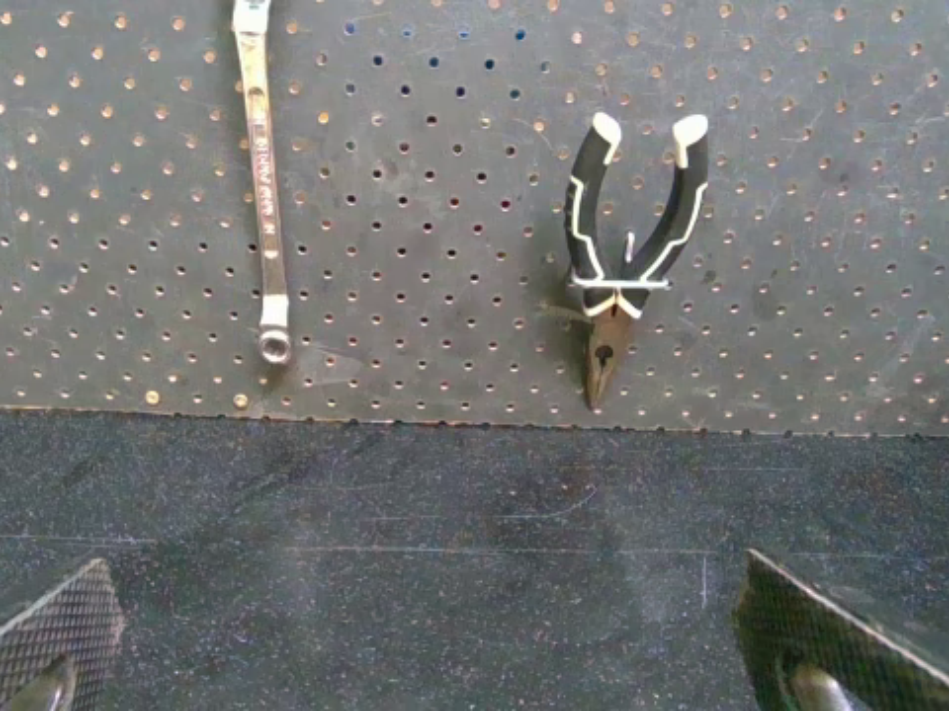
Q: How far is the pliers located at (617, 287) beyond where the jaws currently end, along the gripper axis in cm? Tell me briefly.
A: 22.1 cm ahead.
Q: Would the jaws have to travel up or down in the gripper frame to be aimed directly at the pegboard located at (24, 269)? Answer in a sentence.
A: Move down.
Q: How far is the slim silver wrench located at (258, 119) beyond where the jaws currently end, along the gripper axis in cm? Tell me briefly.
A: 24.0 cm ahead.
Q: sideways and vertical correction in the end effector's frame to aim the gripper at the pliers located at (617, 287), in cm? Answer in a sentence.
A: It's 8.4 cm to the right and 3.1 cm down in the gripper's frame.
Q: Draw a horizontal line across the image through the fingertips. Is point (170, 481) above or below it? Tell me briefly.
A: In the image, point (170, 481) is above the fingertips.
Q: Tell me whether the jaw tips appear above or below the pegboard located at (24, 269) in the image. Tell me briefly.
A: The jaw tips appear below the pegboard located at (24, 269) in the image.
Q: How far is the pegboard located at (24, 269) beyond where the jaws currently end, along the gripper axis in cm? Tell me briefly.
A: 24.1 cm ahead.
